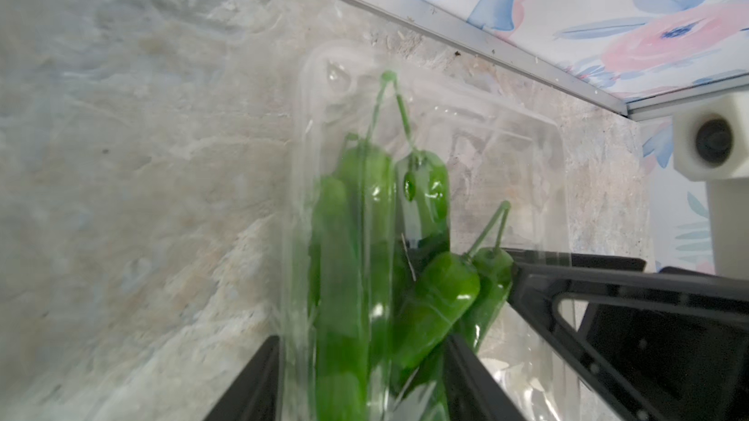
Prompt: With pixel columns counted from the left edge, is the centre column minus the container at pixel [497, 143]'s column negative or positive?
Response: negative

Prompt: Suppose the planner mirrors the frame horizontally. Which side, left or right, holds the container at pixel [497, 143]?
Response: left

